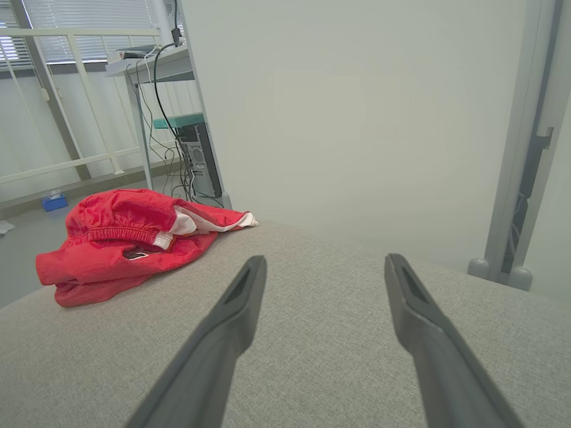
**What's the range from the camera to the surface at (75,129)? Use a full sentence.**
The surface at (75,129) is at a depth of 2.138 metres.

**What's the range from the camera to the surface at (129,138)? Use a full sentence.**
The surface at (129,138) is at a depth of 2.263 metres.

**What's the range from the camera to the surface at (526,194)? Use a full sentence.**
The surface at (526,194) is at a depth of 0.470 metres.

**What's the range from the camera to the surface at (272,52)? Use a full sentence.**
The surface at (272,52) is at a depth of 0.778 metres.

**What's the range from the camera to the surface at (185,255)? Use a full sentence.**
The surface at (185,255) is at a depth of 0.428 metres.

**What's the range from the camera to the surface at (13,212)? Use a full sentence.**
The surface at (13,212) is at a depth of 1.955 metres.

